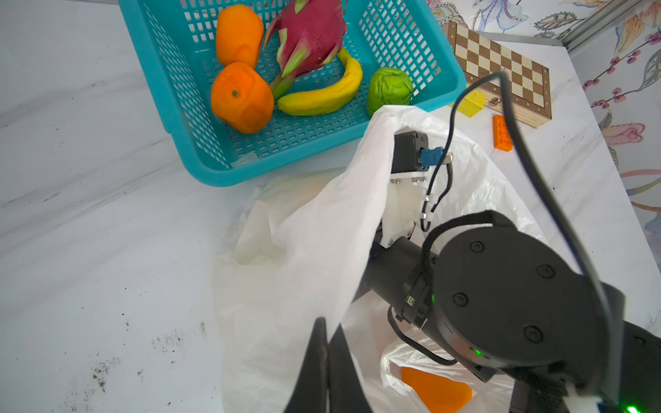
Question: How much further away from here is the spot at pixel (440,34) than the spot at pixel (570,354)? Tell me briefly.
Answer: Roughly 22.5 centimeters.

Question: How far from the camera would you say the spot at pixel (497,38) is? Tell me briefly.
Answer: About 55.0 centimeters.

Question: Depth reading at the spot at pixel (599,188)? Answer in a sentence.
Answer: The camera is 47.8 centimeters from the spot at pixel (599,188).

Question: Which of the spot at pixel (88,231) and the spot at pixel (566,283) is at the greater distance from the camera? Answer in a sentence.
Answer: The spot at pixel (88,231) lies farther out.

